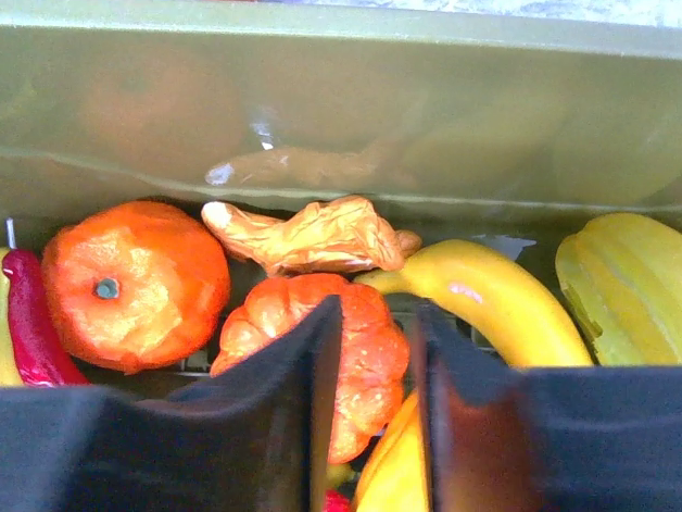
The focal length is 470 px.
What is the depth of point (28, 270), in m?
0.169
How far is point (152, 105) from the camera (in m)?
0.126
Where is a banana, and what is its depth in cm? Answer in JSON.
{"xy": [458, 273], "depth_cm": 19.9}
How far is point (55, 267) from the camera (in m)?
0.173
